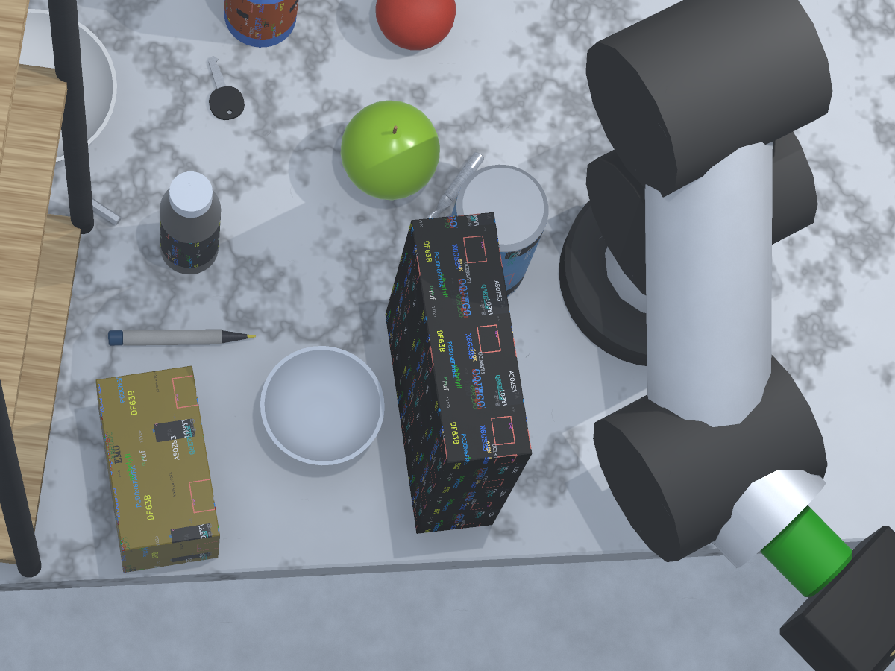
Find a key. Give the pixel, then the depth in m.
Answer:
[224, 96], 1.836 m

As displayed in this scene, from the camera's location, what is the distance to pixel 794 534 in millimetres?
1618

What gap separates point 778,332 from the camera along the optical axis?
1830 millimetres

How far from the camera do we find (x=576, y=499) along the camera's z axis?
69.78 inches

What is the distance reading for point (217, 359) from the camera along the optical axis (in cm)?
177.5

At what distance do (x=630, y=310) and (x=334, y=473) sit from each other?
0.818 ft

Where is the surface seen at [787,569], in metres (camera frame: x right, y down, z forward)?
(0.229, 0.157, 1.626)

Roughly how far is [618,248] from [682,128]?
195 millimetres

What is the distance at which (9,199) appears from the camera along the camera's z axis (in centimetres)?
150.1

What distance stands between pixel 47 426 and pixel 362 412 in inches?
8.97

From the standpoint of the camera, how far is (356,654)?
266.2 cm

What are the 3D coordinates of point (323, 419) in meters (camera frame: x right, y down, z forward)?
(-0.091, 0.061, 1.765)

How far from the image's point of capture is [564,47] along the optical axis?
1.884 meters

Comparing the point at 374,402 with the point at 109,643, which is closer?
the point at 374,402

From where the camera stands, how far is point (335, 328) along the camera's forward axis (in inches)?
70.56

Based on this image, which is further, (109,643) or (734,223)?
(109,643)

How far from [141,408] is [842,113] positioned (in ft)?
1.990

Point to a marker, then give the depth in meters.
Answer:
(173, 337), 1.765 meters
